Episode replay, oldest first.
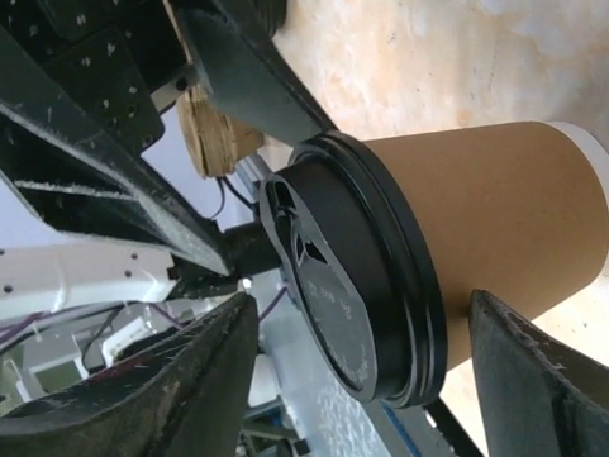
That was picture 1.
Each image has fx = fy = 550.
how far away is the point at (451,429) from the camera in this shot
37.6cm.
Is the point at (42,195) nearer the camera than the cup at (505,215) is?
No.
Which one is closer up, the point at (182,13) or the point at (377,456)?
The point at (182,13).
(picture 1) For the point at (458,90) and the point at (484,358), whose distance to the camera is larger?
The point at (458,90).
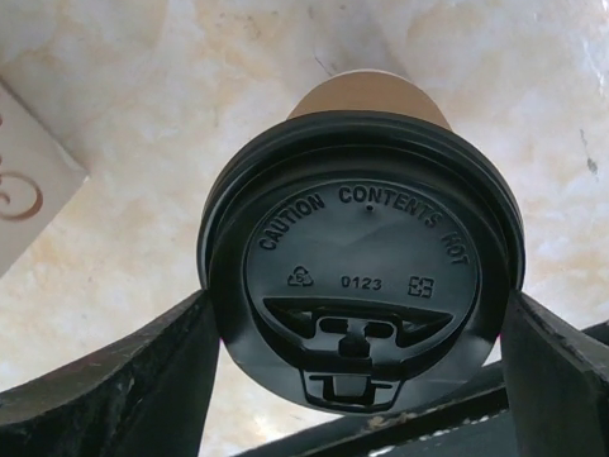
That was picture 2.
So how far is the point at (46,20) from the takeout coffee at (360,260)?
20.0cm.
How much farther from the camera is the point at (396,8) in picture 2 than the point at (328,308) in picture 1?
5.6cm.
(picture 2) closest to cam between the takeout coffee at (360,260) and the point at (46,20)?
The takeout coffee at (360,260).
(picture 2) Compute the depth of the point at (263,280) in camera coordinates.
14.0cm.
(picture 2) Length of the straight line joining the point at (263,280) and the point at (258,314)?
1.0cm.
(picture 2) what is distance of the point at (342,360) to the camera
14.8cm.
